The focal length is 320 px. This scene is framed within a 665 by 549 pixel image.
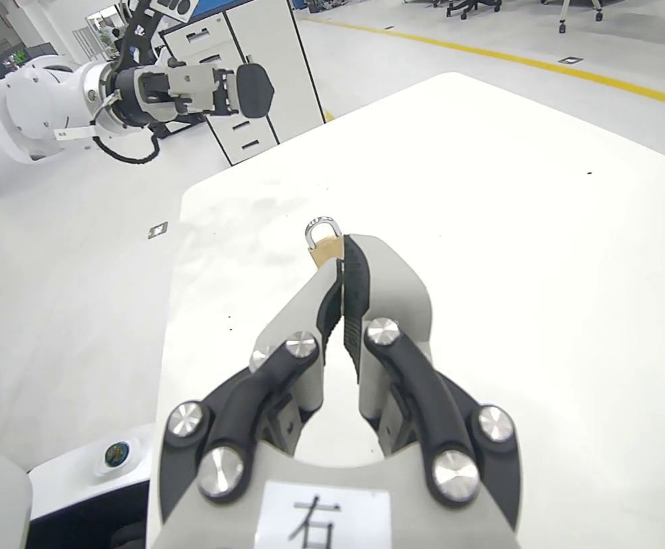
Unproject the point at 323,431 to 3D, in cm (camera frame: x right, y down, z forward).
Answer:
(-0.6, 12.1, 25.2)

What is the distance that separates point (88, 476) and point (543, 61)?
2874mm

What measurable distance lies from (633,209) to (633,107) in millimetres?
1776

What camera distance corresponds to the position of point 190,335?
37.6 centimetres

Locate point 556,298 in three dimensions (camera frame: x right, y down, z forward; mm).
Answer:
(183, 19, 257)

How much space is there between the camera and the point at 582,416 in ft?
0.666

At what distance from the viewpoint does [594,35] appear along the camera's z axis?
1966mm

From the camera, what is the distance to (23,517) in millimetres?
281

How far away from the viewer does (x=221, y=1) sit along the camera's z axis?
1705mm

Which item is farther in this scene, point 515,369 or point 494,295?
point 494,295

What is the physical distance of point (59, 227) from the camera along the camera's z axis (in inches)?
101.79

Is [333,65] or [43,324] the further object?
[333,65]

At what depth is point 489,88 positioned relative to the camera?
19.95 inches

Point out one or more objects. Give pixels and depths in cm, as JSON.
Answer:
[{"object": "padlock", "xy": [324, 243], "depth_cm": 35.4}]

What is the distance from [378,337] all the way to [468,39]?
3.476m

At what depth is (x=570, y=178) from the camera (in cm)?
33.3

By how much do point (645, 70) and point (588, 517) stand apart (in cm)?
245.4

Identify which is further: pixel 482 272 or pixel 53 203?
pixel 53 203
